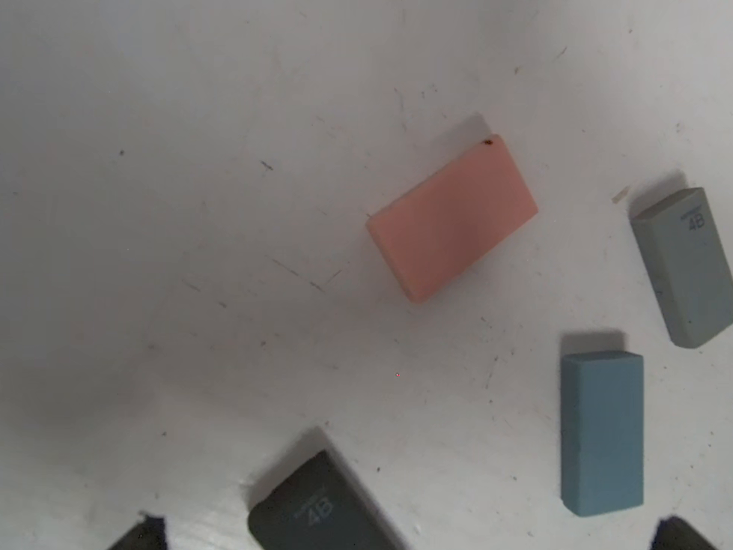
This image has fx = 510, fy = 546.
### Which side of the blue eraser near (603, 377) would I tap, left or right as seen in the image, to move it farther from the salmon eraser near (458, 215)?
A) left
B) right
A)

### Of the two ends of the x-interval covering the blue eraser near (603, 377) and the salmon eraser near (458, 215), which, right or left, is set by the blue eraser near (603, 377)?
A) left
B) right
B)

